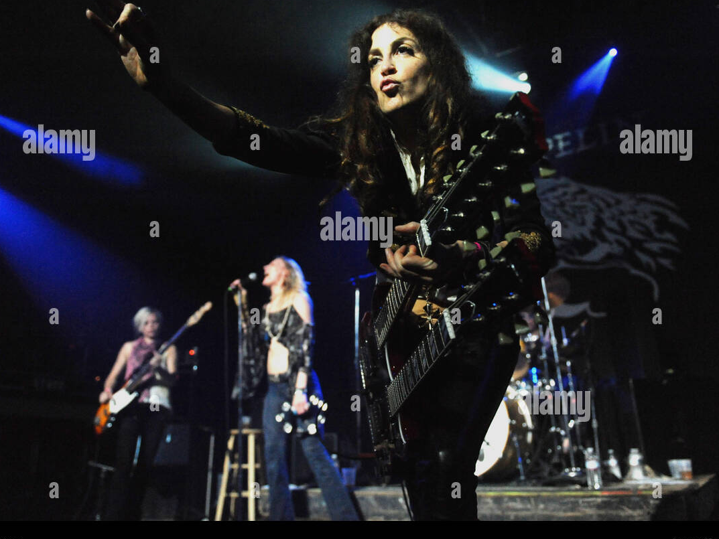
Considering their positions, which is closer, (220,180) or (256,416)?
(256,416)

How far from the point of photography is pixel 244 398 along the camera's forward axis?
243 inches

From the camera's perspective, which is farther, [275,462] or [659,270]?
[659,270]

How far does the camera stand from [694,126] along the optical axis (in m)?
8.19

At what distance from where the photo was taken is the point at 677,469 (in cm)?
629

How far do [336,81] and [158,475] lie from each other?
6.03 m

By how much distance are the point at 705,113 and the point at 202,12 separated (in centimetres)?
707

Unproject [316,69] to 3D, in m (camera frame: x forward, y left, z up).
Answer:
(7.63, 0.58, 2.73)

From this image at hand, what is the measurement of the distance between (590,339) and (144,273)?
748 cm

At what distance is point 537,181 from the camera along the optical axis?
9.09 m

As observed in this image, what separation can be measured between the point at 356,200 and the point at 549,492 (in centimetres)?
383

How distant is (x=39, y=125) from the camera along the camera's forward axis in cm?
838

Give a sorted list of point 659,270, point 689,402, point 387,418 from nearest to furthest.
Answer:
point 387,418, point 689,402, point 659,270

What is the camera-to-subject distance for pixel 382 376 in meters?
2.04

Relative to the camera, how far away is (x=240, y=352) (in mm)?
5795

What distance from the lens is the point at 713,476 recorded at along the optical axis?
6.18 meters

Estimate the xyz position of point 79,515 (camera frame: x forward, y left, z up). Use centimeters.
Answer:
(784, 388, -341)

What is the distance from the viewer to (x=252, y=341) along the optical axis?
632 cm

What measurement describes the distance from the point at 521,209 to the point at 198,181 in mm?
8621

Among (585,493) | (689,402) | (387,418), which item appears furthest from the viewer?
(689,402)

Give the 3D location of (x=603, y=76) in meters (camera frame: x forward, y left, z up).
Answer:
(8.58, -3.72, 2.95)

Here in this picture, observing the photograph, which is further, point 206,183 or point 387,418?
point 206,183

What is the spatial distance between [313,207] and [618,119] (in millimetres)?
4996
